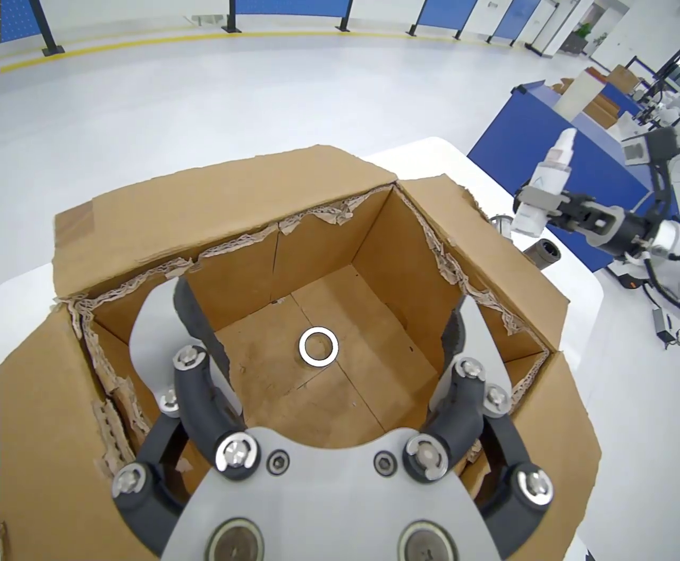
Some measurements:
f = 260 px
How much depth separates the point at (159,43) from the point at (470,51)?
Around 199.5 cm, I think.
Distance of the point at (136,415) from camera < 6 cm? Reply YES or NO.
NO
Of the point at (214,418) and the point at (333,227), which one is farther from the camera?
The point at (333,227) is further.
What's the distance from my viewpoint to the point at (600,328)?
151.3 cm or so.
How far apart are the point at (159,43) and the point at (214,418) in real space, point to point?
Estimated: 291.4 cm.
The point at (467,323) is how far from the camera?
Its depth is about 10.2 cm.
